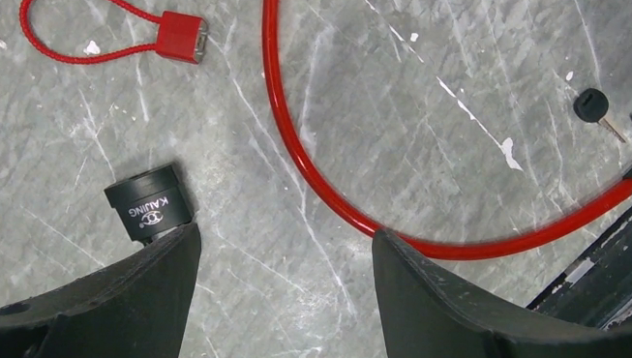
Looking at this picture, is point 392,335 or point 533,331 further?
point 392,335

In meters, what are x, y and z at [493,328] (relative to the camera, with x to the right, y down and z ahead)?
(0.028, 0.024, 0.067)

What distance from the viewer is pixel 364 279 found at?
1.234 feet

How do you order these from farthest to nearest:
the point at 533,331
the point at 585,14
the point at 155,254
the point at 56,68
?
the point at 585,14, the point at 56,68, the point at 155,254, the point at 533,331

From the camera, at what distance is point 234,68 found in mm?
339

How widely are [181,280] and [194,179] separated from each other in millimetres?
231

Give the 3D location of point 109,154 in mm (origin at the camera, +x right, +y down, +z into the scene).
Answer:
(-170, -20, 338)

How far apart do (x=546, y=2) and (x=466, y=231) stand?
0.676ft

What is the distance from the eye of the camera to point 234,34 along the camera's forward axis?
0.335m

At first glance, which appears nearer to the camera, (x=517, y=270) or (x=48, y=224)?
(x=48, y=224)

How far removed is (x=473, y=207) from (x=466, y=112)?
84 millimetres

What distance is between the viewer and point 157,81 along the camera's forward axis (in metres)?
0.334

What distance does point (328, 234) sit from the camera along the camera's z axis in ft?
1.203

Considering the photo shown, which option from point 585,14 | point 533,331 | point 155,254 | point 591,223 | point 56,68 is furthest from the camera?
point 591,223

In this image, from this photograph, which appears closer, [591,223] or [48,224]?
[48,224]

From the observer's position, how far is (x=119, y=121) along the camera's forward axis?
0.335m

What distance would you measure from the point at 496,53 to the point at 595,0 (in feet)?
0.316

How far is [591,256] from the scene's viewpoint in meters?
0.395

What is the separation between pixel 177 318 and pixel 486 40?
338 mm

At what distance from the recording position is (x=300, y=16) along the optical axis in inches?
13.33

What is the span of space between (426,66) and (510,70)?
0.074m

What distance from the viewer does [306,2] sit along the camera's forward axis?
1.107 ft

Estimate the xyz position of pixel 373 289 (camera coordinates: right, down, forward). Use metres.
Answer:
(0.051, 0.100, 0.378)
